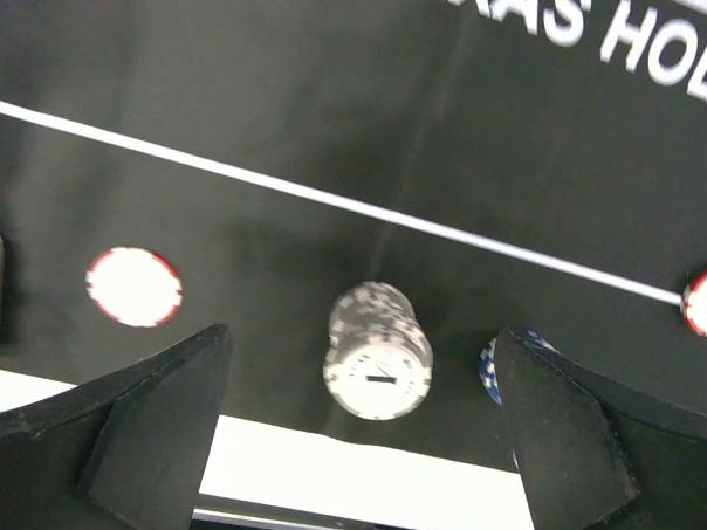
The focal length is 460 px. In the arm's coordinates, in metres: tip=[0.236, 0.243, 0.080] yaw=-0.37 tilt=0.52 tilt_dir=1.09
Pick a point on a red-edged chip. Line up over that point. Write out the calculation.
Red-edged chip: at (134, 286)
Going straight down, the gripper lands at: (354, 261)
Error right in the image ≈ -0.105 m
Error up in the image ≈ -0.009 m
Image right, in the arm's axes = (cos(yaw), sin(yaw)) = (cos(-0.37), sin(-0.37)) = (0.932, -0.362)
Image up, in the arm's axes = (-sin(yaw), cos(yaw)) = (0.362, 0.932)
Move = error right * image right + error up * image up = -0.105 * (0.932, -0.362) + (-0.009) * (0.362, 0.932) = (-0.101, 0.030) m
Target = tip + move = (0.236, 0.243) + (-0.101, 0.030) = (0.135, 0.273) m
Length of the move = sqrt((-0.101)^2 + 0.030^2) = 0.105 m
Already lined up (within 0.02 m)? 0.105 >= 0.02, so no
